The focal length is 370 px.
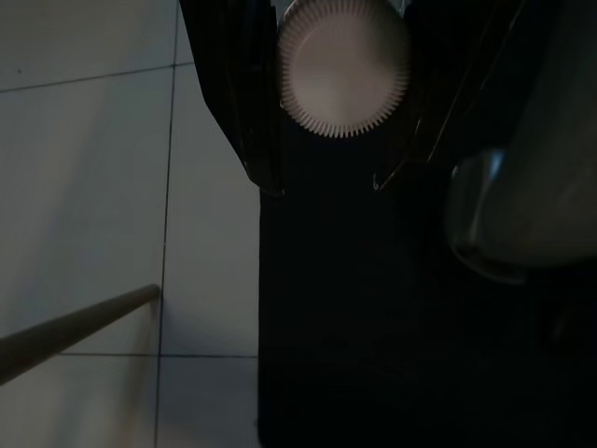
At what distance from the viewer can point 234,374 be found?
2.001 ft

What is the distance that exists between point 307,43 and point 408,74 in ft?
0.072

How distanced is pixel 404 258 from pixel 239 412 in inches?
14.28

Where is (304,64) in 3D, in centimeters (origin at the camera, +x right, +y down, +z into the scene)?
(0.1, -3.4, 7.6)

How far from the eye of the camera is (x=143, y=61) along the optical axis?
31.14 inches

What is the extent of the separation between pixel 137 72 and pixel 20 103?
300mm

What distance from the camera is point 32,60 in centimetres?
85.3

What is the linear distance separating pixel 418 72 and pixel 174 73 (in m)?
0.809

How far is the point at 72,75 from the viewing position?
0.824 metres

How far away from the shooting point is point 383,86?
0.256ft

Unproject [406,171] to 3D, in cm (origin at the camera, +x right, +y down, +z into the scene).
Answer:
(2.7, -1.5, 9.4)

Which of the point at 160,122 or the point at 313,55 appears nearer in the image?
the point at 313,55

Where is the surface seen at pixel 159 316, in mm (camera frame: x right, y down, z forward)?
(-249, 153, 658)

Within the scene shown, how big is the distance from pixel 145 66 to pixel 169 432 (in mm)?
720

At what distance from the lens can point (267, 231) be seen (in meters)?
0.645

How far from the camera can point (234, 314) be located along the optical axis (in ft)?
2.067

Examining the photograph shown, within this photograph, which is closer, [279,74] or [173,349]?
[279,74]

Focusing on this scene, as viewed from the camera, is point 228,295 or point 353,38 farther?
point 228,295

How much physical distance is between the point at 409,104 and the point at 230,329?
1.955 feet

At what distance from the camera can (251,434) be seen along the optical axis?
586 mm

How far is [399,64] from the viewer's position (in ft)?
0.247
